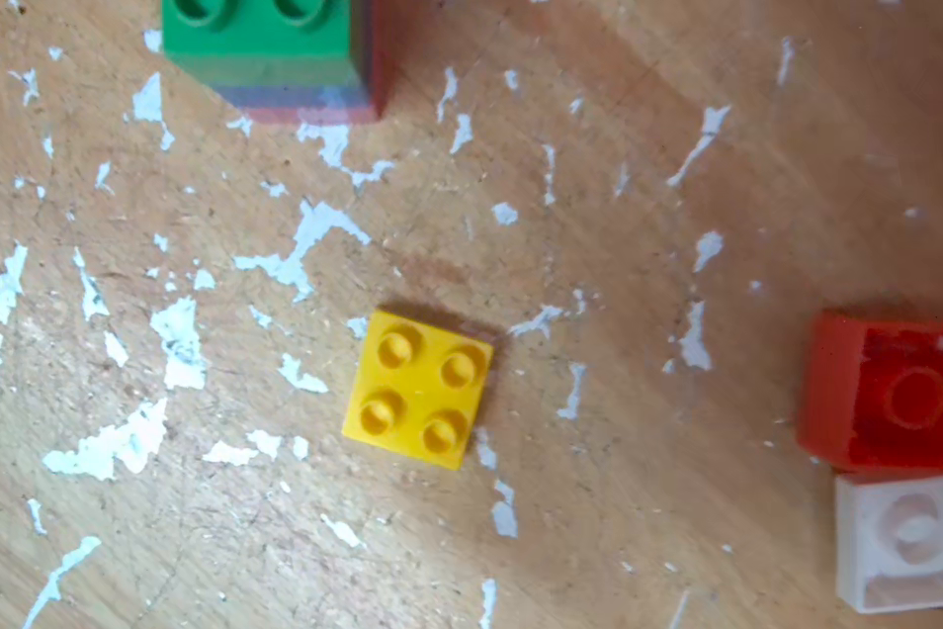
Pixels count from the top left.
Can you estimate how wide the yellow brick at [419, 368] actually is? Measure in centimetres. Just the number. 3.1
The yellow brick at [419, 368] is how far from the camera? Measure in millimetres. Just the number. 167
